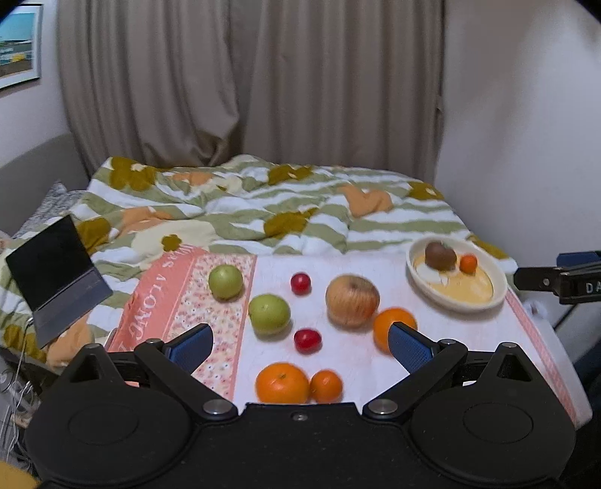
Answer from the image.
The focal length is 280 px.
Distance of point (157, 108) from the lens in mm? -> 1148 mm.
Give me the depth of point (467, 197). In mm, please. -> 1125 mm.
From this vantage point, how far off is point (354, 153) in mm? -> 1491 mm.
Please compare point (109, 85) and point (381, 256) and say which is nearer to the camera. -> Point (381, 256).
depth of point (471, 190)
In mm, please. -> 1087 mm.
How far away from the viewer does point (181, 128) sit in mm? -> 1245 mm.
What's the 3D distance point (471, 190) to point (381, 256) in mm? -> 918 mm.
